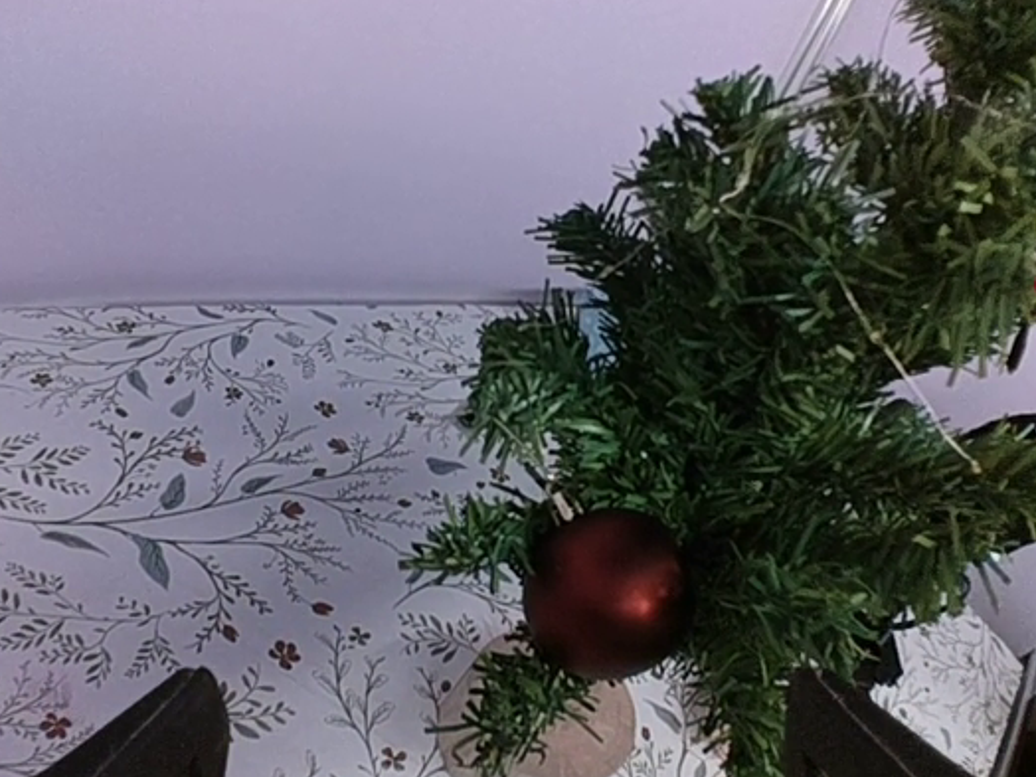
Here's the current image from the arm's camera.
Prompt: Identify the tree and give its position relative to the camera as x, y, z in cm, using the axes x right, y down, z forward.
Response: (7.4, -3.0, 13.9)

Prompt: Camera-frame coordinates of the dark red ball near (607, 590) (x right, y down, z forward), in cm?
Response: (2.6, 5.3, 16.0)

